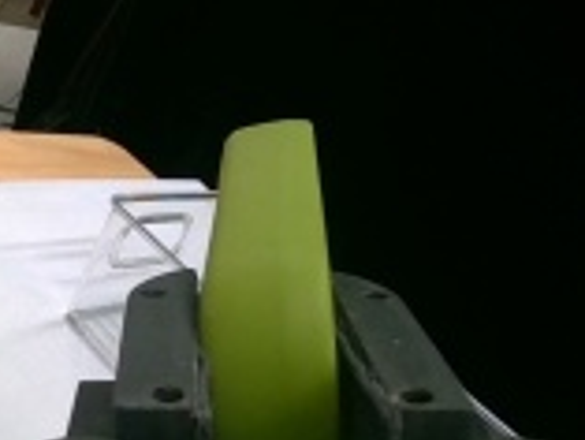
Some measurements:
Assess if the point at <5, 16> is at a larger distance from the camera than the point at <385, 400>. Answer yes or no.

Yes.

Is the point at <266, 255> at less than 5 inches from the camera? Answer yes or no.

Yes.

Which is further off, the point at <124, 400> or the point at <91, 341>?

The point at <91, 341>.

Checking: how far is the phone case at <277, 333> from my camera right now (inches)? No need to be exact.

3 inches.

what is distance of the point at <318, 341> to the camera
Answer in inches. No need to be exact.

3 inches.

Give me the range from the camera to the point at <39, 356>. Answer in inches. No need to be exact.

15 inches.

